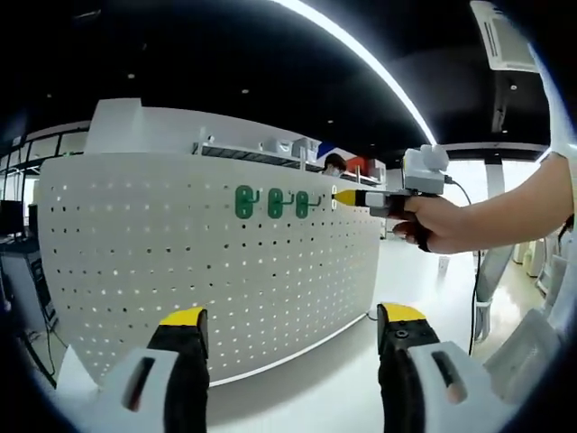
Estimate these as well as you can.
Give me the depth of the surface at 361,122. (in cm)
306.3 centimetres or so.
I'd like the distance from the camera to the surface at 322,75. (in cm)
Its depth is about 194.9 centimetres.
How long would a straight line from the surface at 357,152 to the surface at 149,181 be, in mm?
The distance is about 4743 millimetres.
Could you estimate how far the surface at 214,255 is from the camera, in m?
That's 0.232 metres.
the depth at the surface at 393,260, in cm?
The surface at 393,260 sits about 110.8 centimetres away.
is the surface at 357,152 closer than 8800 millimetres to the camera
Yes
